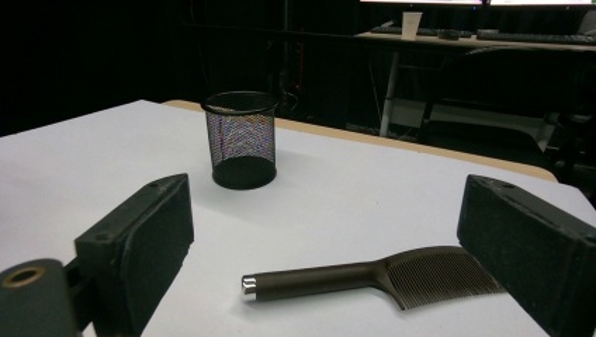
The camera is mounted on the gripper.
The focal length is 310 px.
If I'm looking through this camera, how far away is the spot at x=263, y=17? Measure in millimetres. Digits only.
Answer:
1988
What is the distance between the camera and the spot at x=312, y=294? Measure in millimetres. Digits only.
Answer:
230
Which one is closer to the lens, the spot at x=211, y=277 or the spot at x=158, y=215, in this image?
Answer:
spot at x=158, y=215
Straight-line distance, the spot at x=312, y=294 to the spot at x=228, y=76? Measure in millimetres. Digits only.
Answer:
1692
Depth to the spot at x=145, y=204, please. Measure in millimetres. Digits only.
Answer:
72
